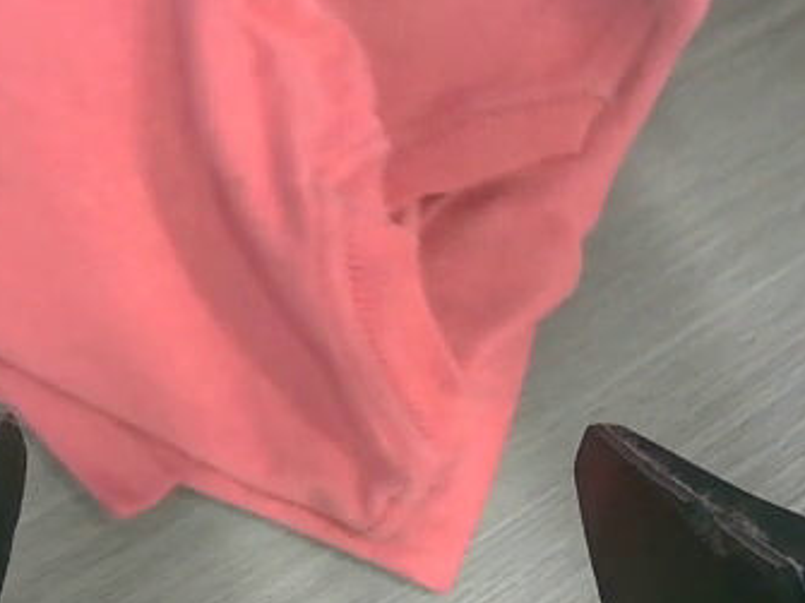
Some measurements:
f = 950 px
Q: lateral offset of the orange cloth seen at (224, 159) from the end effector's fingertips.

23mm to the left.

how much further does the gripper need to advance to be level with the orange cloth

110mm.

